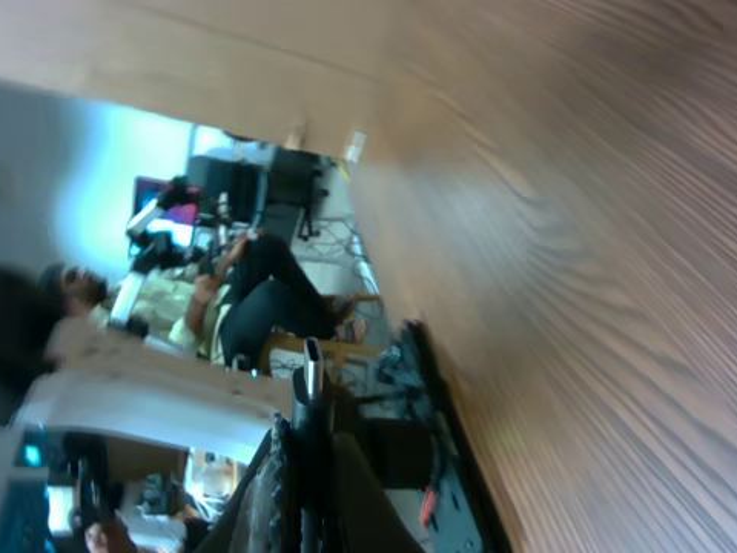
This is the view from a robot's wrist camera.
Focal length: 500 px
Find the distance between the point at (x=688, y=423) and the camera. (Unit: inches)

around 11.4 in

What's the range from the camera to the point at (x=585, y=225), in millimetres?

around 378 mm

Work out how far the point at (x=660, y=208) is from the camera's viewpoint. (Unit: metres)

around 0.326 m

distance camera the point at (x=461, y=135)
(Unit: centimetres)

around 55.4 cm

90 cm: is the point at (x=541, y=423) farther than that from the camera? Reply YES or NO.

NO

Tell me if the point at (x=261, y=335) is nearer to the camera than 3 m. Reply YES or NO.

YES

